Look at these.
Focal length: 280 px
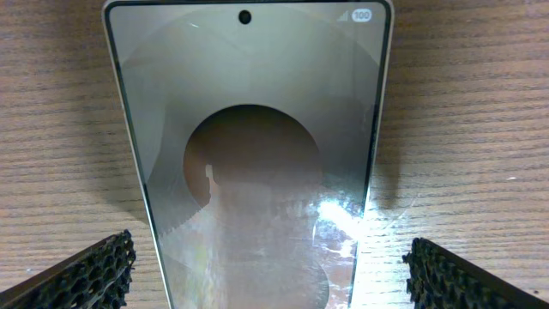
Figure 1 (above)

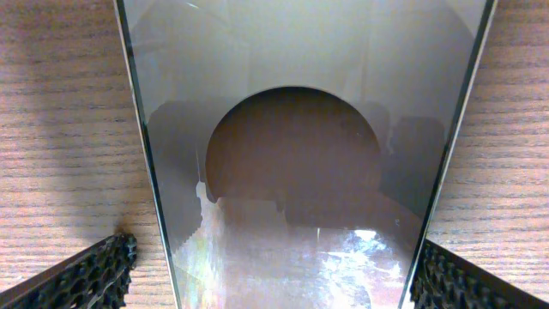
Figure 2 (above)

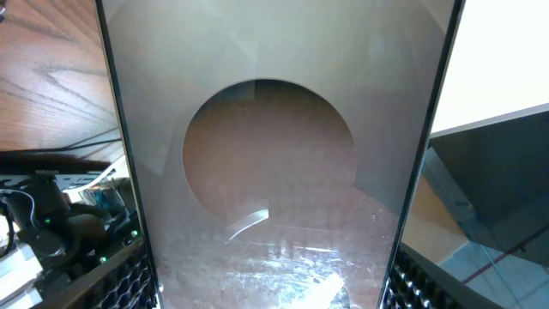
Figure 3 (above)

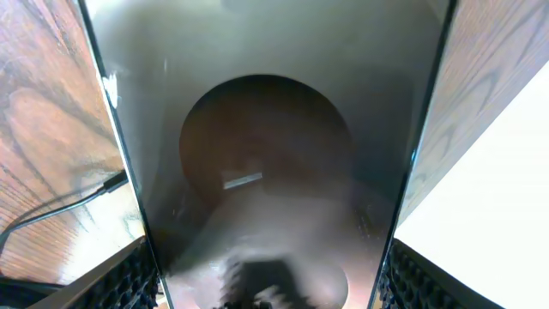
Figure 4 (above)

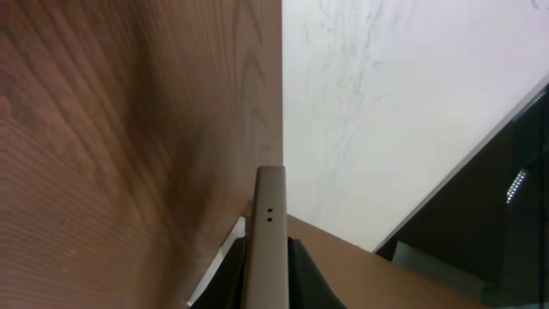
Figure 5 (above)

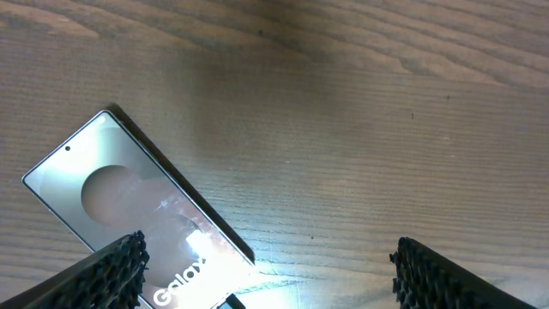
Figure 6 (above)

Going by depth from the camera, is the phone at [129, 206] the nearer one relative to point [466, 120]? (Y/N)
Y
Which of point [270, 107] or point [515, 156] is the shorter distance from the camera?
Point [270, 107] is closer.
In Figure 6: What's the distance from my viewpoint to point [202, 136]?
It's about 21.7 cm away.
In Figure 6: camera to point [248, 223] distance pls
Roughly 22.3 cm.
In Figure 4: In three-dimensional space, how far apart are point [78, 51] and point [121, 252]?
Around 15.1 cm, point to point.
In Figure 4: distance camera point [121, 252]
Point [121, 252] sits about 7.9 cm away.
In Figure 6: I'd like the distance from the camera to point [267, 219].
Depth: 22.6 cm.
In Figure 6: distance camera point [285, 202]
That's 22.8 cm.
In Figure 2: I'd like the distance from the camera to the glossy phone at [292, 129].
7.2 cm.
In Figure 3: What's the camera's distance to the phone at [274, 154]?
Close to 7.8 cm.
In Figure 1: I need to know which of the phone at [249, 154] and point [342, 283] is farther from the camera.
Probably point [342, 283].
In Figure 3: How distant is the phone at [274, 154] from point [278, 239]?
Best guess: 2.9 cm.
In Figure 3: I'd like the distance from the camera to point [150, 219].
I'd say 8.6 cm.
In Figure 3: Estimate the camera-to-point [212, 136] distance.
Looks like 7.6 cm.
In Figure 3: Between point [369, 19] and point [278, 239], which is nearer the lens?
Point [369, 19] sits closer.
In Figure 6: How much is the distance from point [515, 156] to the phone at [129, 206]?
Roughly 34.0 cm in a straight line.
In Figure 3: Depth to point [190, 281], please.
The depth is 9.5 cm.
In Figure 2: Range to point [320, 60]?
About 6.5 cm from the camera.
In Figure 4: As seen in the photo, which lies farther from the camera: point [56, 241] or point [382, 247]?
Point [56, 241] is further.
